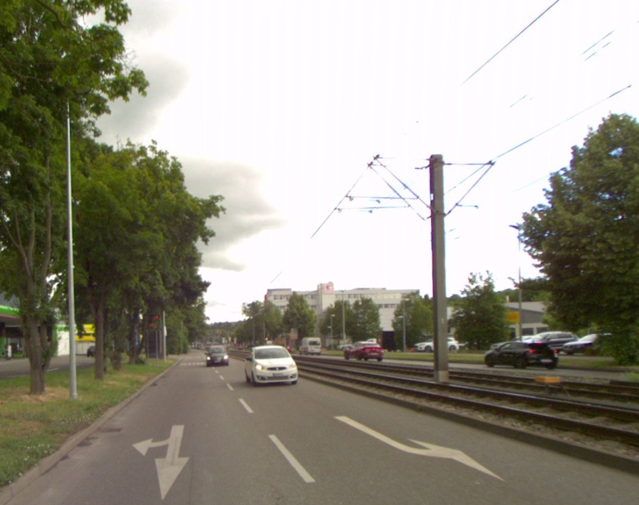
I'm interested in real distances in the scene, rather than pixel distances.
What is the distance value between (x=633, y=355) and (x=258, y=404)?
20077 millimetres

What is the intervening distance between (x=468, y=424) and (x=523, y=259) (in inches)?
1028

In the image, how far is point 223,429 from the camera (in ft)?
31.8

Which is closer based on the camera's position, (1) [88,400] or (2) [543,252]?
(1) [88,400]

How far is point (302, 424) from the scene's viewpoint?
395 inches

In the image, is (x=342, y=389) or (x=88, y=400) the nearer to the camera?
(x=88, y=400)

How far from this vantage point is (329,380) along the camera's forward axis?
2008cm

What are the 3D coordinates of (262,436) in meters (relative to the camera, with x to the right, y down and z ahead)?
(-1.06, 3.38, 8.82)

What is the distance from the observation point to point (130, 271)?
15.8 metres

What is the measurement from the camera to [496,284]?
49.4 meters

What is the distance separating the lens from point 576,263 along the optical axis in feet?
92.7

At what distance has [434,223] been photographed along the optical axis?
1822cm

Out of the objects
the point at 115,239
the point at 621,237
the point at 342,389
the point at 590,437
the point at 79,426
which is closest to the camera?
the point at 590,437

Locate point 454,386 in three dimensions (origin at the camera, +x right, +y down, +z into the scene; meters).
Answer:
(3.90, 4.19, 16.19)

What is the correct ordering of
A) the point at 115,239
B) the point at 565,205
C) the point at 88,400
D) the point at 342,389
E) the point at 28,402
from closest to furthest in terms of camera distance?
the point at 28,402, the point at 88,400, the point at 342,389, the point at 115,239, the point at 565,205

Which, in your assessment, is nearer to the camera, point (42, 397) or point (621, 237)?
point (42, 397)

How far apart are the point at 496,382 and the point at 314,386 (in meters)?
6.28

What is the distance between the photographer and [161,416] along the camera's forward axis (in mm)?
11280

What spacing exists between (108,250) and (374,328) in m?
63.4

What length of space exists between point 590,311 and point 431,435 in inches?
873

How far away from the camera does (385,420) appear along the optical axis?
1057cm

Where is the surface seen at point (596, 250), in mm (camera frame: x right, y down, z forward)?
(11403, 287, 25841)

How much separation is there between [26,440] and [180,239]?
1169 centimetres
